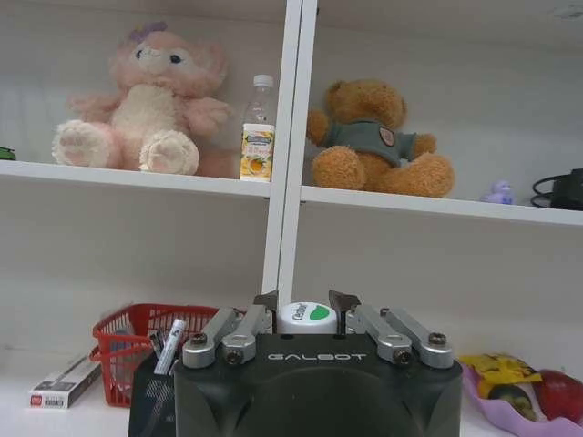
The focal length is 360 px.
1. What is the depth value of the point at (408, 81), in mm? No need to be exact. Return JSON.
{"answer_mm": 679}
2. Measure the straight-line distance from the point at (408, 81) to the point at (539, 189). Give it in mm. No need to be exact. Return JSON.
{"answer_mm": 325}
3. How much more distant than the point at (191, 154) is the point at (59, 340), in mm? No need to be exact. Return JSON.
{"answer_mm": 200}
